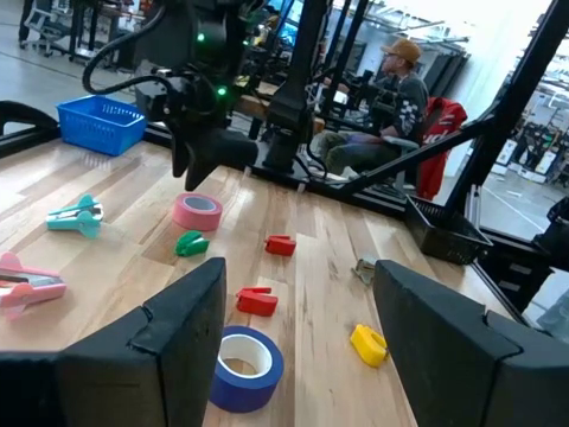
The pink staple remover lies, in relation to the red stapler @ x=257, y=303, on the left side of it in the image.
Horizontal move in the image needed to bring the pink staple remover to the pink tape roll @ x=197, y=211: right.
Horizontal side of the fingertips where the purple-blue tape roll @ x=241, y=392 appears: left
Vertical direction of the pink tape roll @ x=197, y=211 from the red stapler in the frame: up
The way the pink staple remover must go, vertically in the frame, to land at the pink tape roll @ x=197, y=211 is up.
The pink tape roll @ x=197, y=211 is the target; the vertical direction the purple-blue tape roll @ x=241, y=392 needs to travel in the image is up.
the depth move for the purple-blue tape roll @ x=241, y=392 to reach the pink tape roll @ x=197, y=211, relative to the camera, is farther
